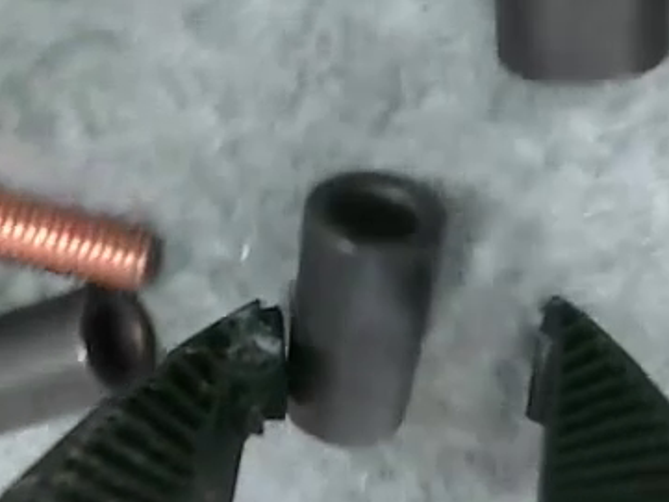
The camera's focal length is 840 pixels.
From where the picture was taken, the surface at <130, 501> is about 9.4 centimetres away.
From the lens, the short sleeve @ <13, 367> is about 11.9 centimetres away.
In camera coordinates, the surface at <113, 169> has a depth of 11.3 centimetres.
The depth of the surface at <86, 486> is 9.4 centimetres.
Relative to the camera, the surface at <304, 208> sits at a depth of 10.8 centimetres.
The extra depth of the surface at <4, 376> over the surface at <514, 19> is 2.7 centimetres.
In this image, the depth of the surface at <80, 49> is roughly 10.4 centimetres.
